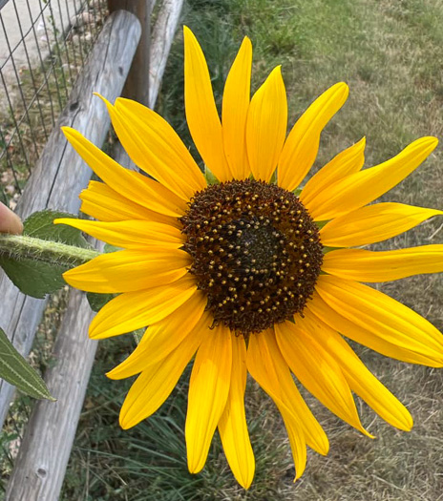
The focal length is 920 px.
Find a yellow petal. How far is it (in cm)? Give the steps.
Location: (202, 108)
Edge pixels: (185, 26), (220, 180)
Size in pixels = sqrt((220 - 185)**2 + (180 - 26)**2) = 158 px
True size ~ 3.6 cm
Depth = focal length * true size / size in pixels = 920 * 3.6 / 158 = 21.0 cm
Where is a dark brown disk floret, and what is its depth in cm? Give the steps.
Location: (251, 254)
Edge pixels: (226, 183), (276, 321)
Size in pixels = sqrt((276 - 226)**2 + (321 - 183)**2) = 147 px
True size ~ 3.4 cm
Depth = focal length * true size / size in pixels = 920 * 3.4 / 147 = 21.3 cm
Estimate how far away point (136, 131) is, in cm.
20.5
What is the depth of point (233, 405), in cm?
20.6
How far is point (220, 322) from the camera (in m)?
0.210
